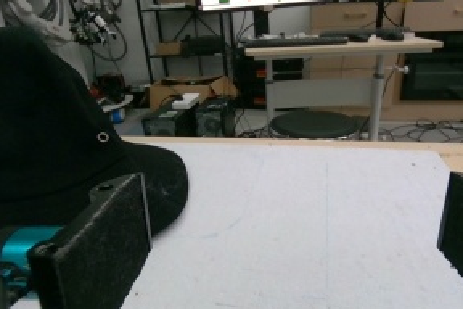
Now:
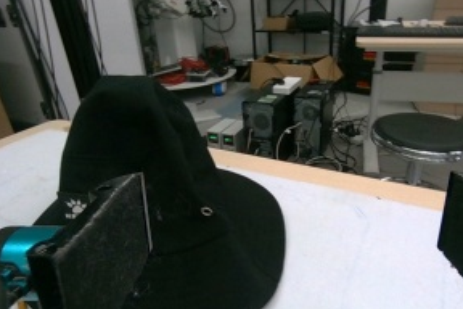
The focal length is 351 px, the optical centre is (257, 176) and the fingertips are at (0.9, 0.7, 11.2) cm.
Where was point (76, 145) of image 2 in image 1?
out of view
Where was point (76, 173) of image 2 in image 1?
out of view
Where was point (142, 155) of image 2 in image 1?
[28, 100]
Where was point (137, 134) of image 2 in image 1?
[21, 76]
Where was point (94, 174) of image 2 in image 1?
out of view
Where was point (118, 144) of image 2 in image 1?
[0, 87]
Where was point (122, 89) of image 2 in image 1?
out of view
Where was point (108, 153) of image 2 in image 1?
out of view
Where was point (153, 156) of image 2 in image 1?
[41, 100]
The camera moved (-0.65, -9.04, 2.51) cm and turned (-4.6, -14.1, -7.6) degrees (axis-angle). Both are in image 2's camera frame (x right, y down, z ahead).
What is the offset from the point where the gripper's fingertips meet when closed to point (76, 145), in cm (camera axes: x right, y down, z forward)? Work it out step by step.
In image 1: out of view, so can't triangulate
Depth by eye ≈ 28.0 cm
Right of the camera ≈ -14.6 cm
Down from the camera ≈ -2.5 cm
From the fingertips = (right, down, depth) - fingertips = (-14.6, -2.5, 28.0) - (0.9, 0.7, 11.2) = (-15.5, -3.2, 16.8) cm
Between the fingers? no
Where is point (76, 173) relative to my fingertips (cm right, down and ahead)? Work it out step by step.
In image 1: out of view, so can't triangulate
Depth by eye ≈ 28.2 cm
Right of the camera ≈ -14.7 cm
Down from the camera ≈ -0.3 cm
From the fingertips = (right, down, depth) - fingertips = (-14.7, -0.3, 28.2) - (0.9, 0.7, 11.2) = (-15.6, -1.0, 17.0) cm
Between the fingers? no
